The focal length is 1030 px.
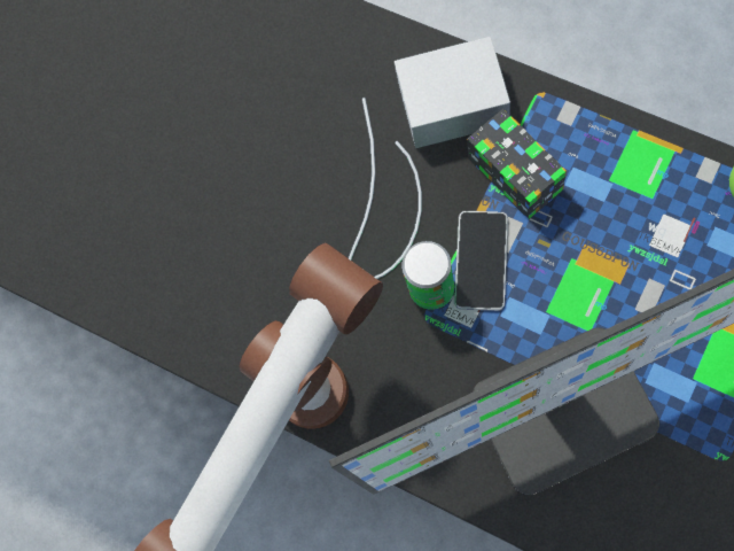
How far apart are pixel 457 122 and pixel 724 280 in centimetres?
59.5

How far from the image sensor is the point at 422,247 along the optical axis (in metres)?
1.377

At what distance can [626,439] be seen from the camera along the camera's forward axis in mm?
1383

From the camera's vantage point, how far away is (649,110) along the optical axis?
2407 millimetres

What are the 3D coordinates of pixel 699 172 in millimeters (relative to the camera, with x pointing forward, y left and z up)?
(1485, -484, 150)

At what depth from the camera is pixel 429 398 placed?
1443 mm

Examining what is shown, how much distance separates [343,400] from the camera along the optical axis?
142.5cm

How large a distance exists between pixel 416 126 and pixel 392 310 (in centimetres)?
26.8

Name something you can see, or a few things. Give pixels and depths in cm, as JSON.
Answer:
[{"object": "box", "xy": [516, 163], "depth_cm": 144.3}, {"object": "phone", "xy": [481, 261], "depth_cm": 148.0}]

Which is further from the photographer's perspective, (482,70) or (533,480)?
(482,70)

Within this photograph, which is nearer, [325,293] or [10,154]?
[325,293]

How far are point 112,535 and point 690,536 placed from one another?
1382mm

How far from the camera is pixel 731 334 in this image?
1415 mm

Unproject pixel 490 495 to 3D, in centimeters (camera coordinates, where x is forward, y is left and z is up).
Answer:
(139.6, -16.8, -30.0)

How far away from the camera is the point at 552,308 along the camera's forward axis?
145.6 cm

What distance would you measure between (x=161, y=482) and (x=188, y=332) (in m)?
0.898

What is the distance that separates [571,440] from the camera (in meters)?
1.392

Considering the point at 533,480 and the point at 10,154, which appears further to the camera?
the point at 10,154
